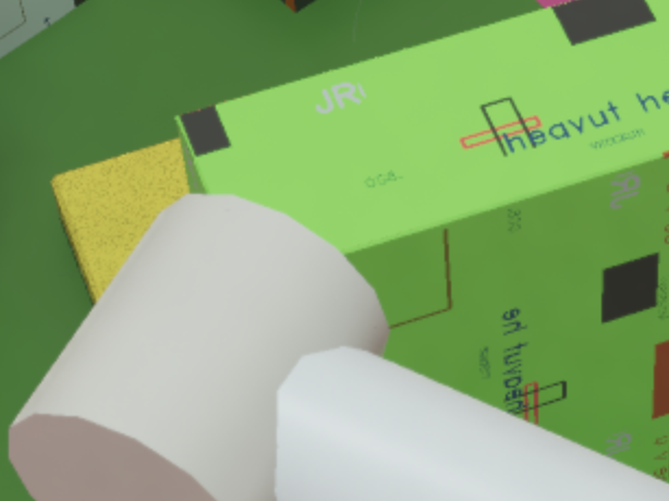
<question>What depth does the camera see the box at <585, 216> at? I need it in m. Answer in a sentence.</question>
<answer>Measured from the camera, the box at <585, 216> is 0.729 m away.</answer>
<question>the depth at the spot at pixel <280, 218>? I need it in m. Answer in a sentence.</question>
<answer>In this image, the depth of the spot at pixel <280, 218> is roughly 0.535 m.</answer>
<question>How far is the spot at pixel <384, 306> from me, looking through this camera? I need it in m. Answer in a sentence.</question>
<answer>In camera coordinates, the spot at pixel <384, 306> has a depth of 0.729 m.</answer>
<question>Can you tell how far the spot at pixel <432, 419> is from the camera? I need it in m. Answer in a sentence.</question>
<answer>In camera coordinates, the spot at pixel <432, 419> has a depth of 0.521 m.</answer>
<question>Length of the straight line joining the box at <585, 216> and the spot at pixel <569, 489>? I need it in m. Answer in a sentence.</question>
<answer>The direct distance between the box at <585, 216> and the spot at pixel <569, 489> works out to 0.221 m.</answer>
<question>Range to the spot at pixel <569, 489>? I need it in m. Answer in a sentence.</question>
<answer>The camera sees the spot at pixel <569, 489> at a depth of 0.516 m.</answer>
